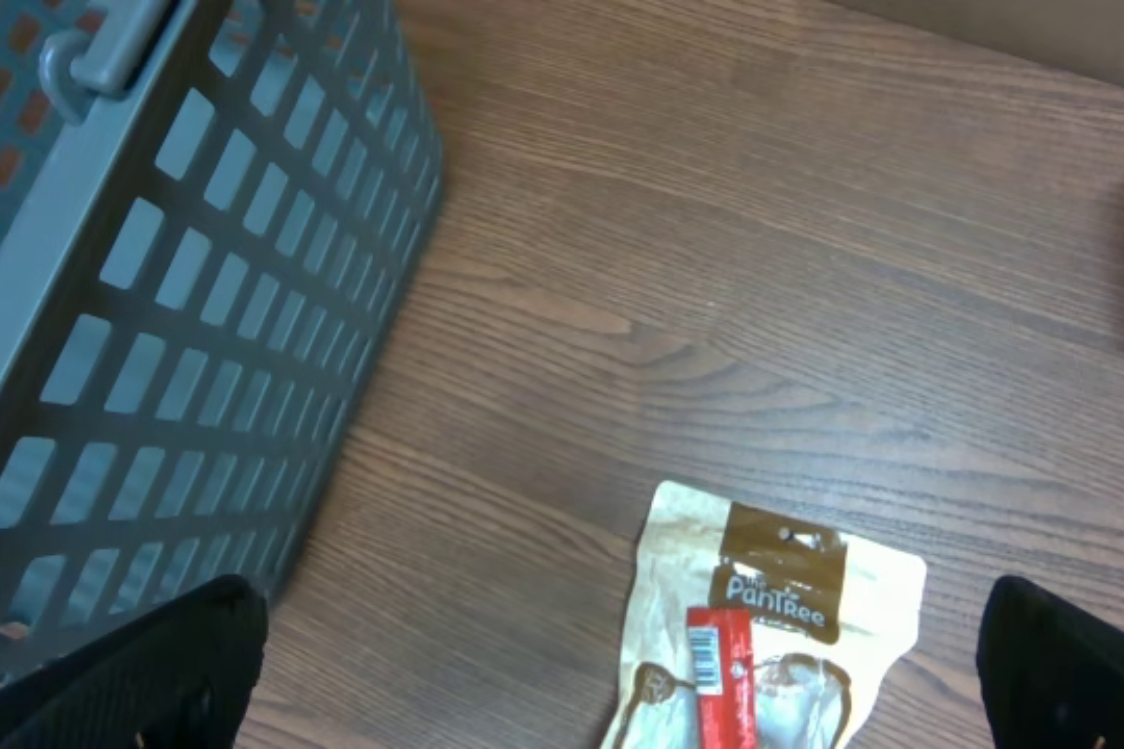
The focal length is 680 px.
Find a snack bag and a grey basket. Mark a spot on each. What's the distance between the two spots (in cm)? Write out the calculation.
Snack bag: at (777, 602), depth ~ 36.0 cm
Grey basket: at (161, 354), depth ~ 21.5 cm
Offset across the image ~ 26.6 cm
Depth offset = 36.0 - 21.5 = 14.5 cm
Total distance = sqrt(offset across the image**2 + depth offset**2) = sqrt(26.6**2 + 14.5**2) = 30.3 cm
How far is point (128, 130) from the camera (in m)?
0.155
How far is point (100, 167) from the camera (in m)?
0.153
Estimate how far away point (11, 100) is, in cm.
38.0
